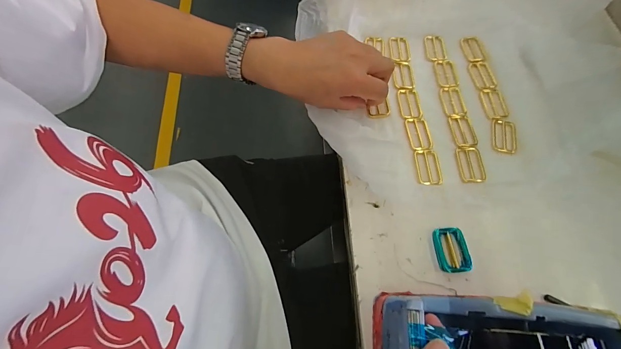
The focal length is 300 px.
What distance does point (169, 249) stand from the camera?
25.4 cm

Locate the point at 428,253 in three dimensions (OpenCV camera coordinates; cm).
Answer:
(13.8, 9.3, 35.2)

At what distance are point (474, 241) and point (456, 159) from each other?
11.0 cm

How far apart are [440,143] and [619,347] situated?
25.9 centimetres

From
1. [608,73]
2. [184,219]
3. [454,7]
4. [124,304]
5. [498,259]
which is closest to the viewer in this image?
[124,304]

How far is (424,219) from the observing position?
1.200ft

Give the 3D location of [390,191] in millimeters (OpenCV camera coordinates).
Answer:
(92, 20, 347)

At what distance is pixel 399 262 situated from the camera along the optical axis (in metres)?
0.349

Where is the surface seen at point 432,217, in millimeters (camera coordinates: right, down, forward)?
(148, 53, 365)

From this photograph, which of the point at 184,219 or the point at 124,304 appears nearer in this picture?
the point at 124,304

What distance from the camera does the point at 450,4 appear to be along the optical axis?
49.7 cm

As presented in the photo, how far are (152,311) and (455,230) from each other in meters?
0.316

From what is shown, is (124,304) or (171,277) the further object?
(171,277)

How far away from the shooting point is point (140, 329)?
211 mm

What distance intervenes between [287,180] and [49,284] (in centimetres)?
39.0

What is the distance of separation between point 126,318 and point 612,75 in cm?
59.6

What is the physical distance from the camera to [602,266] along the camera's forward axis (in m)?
0.372

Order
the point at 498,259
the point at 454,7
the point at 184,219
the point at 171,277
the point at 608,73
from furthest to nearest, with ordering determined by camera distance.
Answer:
the point at 454,7, the point at 608,73, the point at 498,259, the point at 184,219, the point at 171,277

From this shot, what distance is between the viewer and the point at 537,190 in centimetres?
36.8

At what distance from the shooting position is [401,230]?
1.194ft

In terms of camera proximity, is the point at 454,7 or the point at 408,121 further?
the point at 454,7

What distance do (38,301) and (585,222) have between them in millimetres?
532

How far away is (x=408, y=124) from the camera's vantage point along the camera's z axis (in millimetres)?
424
